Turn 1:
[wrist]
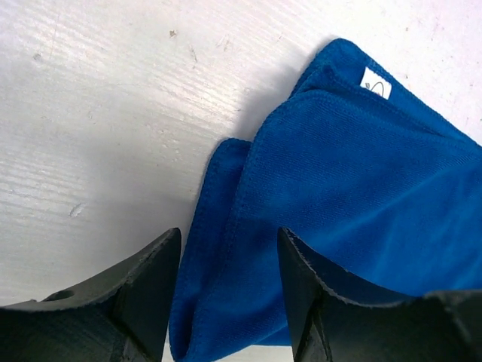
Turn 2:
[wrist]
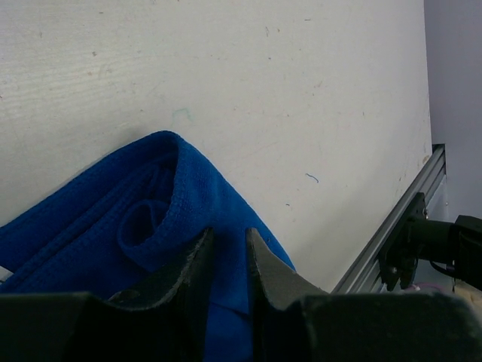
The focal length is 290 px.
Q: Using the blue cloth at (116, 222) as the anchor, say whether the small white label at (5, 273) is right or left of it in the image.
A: Left.
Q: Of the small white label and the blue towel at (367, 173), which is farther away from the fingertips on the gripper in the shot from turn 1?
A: The small white label.
